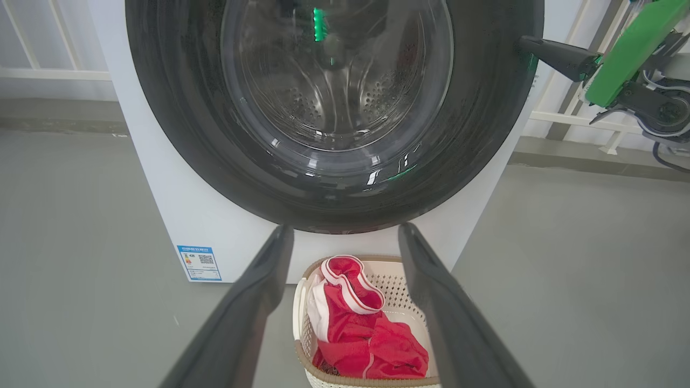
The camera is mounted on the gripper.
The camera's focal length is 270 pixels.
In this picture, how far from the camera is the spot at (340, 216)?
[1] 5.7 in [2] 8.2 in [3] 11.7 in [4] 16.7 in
[4] 16.7 in
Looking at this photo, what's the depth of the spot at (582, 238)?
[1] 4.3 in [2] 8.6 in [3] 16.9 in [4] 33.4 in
[4] 33.4 in
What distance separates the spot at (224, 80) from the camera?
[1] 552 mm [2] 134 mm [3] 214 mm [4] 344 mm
[4] 344 mm
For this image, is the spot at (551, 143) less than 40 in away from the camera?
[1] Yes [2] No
[2] No
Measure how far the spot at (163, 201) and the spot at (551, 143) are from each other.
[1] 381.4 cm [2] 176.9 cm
[2] 176.9 cm
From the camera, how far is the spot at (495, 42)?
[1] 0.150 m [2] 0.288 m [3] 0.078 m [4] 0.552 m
[2] 0.288 m
